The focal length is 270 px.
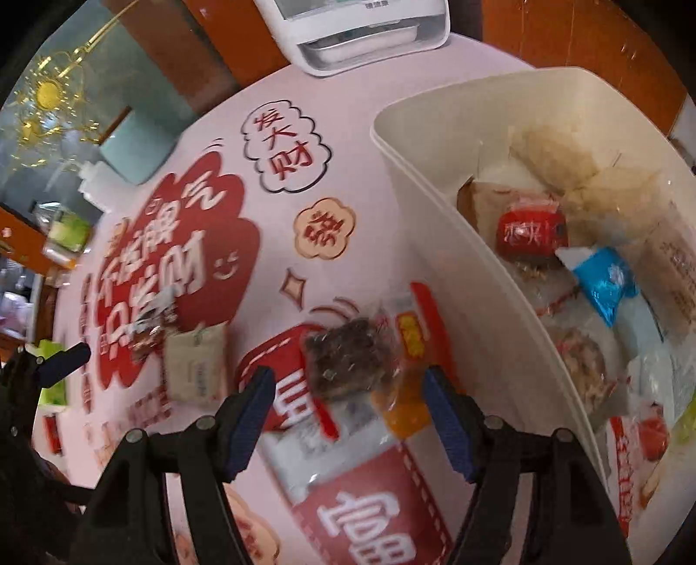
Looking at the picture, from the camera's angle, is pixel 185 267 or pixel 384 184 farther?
pixel 185 267

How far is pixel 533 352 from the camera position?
7.1 cm

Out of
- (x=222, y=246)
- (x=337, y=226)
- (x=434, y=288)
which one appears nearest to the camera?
(x=434, y=288)

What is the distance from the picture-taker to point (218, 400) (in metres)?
0.170

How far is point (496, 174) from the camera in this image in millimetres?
167

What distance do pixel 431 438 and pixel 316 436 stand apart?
6.7cm

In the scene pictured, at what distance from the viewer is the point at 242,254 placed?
21.0 cm

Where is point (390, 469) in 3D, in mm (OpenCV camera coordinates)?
(25, 102, 135)

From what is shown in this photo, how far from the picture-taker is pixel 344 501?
134 millimetres

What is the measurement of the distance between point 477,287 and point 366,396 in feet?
0.247

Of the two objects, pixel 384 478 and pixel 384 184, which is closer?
pixel 384 478

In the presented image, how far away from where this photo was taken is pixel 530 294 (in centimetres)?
12.2

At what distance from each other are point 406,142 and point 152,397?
29.8 cm

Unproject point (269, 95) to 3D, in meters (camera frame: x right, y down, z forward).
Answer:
(-0.119, -0.310, 0.303)

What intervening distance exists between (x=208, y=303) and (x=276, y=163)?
15.2cm

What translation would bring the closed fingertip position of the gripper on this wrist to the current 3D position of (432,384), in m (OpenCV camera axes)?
(0.033, -0.002, -0.029)

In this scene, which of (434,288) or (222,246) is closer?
(434,288)

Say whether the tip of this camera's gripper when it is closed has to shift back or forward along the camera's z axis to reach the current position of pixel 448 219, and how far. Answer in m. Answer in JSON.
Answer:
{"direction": "back", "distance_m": 0.045}

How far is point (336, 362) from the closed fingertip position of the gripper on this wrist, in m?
0.010

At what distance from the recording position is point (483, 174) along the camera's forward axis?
16.7cm

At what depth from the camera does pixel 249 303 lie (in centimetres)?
19.4

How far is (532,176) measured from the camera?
0.158 meters

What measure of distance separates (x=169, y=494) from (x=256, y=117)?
0.459 metres

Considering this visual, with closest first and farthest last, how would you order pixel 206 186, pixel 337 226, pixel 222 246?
1. pixel 337 226
2. pixel 222 246
3. pixel 206 186

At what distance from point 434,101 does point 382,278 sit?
4.54 inches

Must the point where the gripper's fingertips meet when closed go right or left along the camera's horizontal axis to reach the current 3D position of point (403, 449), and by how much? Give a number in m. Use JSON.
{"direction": "right", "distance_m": 0.032}

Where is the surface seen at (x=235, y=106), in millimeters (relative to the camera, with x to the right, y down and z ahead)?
(-186, -319, 323)
